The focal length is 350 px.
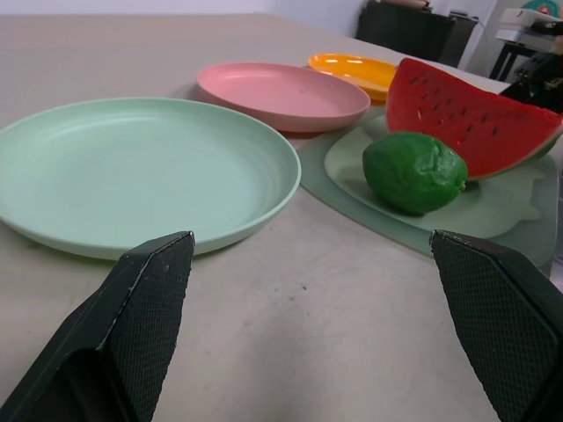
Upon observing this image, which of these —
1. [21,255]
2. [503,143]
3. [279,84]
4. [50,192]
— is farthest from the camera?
[279,84]

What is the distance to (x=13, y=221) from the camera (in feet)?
0.49

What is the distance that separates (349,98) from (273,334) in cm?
31.5

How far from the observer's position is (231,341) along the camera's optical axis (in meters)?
0.15

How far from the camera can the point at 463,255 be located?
0.269 ft

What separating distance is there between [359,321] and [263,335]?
1.86 inches

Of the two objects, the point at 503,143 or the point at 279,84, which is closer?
the point at 503,143

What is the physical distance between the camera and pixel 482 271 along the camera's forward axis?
0.240 ft

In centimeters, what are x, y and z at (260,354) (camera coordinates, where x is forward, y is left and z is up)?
(14.3, 0.8, -5.9)

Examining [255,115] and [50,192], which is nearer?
[50,192]

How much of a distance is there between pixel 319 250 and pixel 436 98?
0.593 feet

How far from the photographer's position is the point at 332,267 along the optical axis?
0.19 m

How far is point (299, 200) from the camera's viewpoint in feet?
0.79

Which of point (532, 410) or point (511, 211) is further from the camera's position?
point (511, 211)

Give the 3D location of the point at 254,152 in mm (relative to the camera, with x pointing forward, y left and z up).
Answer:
(269, 20, 47)

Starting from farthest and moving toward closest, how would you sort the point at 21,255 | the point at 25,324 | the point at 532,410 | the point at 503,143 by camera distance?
the point at 503,143 → the point at 21,255 → the point at 25,324 → the point at 532,410

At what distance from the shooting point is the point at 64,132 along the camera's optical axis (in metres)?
0.26

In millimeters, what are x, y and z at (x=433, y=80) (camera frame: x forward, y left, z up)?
(291, -128, 112)

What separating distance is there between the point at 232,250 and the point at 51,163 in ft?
0.45

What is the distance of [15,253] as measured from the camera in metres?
0.17

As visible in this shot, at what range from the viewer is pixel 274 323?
157 millimetres

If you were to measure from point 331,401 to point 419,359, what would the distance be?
0.05 meters

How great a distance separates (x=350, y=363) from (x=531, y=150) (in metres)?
0.20
